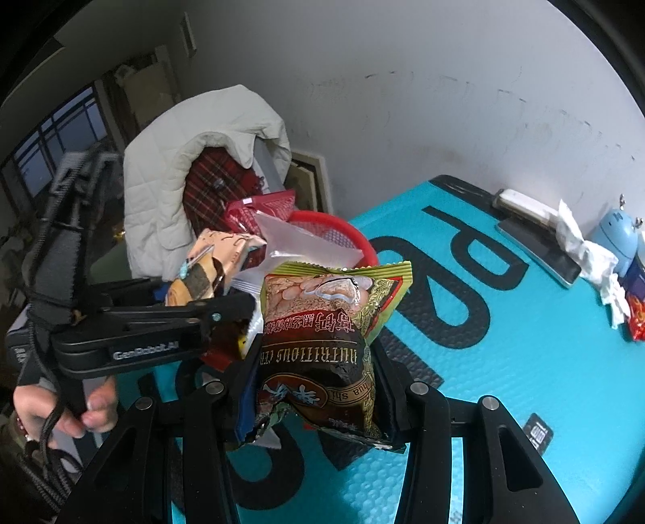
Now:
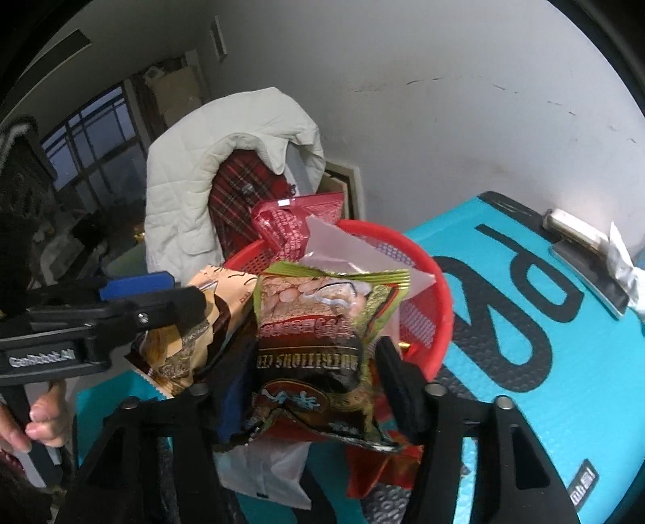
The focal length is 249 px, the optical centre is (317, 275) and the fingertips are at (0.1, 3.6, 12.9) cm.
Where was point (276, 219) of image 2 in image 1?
[244, 215]
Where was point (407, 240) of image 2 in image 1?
[350, 226]
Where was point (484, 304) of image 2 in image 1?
[423, 275]
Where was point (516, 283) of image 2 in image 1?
[456, 257]
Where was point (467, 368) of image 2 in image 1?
[404, 328]
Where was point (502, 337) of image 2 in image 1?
[439, 302]
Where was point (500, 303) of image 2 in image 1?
[438, 274]
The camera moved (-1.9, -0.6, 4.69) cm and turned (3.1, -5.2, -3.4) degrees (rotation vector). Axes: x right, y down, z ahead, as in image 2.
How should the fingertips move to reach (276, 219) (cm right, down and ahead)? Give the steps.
In image 1: (244, 215)
Lens distortion: too large to triangulate
Depth by eye ≈ 17.1 cm
Right of the camera = (x - centre x) * depth / focal length = (276 - 317) * 17.1 / 249 = -2.8 cm
Down from the camera = (y - centre y) * depth / focal length = (219 - 275) * 17.1 / 249 = -3.8 cm
From the fingertips = (right, down, depth) - fingertips = (-2.8, -3.8, 17.1) - (0.1, 3.6, 12.9) = (-2.9, -7.4, 4.2) cm
Between the fingers? no
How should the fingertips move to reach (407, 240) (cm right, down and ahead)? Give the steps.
In image 1: (350, 226)
Lens distortion: too large to triangulate
Depth by eye ≈ 18.3 cm
Right of the camera ≈ 7.0 cm
Down from the camera ≈ -2.7 cm
From the fingertips = (right, down, depth) - fingertips = (7.0, -2.7, 18.3) - (0.1, 3.6, 12.9) = (6.9, -6.3, 5.4) cm
Between the fingers? no
